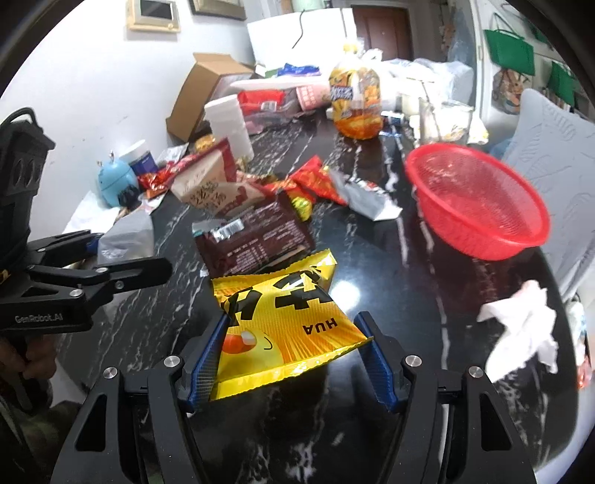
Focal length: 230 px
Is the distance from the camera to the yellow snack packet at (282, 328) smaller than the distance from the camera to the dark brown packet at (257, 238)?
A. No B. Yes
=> B
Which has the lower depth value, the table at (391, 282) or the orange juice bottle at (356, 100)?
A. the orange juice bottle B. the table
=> B
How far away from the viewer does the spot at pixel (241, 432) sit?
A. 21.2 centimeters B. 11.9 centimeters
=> B
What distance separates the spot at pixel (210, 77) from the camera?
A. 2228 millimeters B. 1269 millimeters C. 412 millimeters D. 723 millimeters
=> C
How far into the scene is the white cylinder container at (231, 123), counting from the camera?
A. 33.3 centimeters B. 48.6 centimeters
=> A
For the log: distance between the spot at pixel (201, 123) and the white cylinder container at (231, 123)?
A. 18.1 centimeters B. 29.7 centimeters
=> B
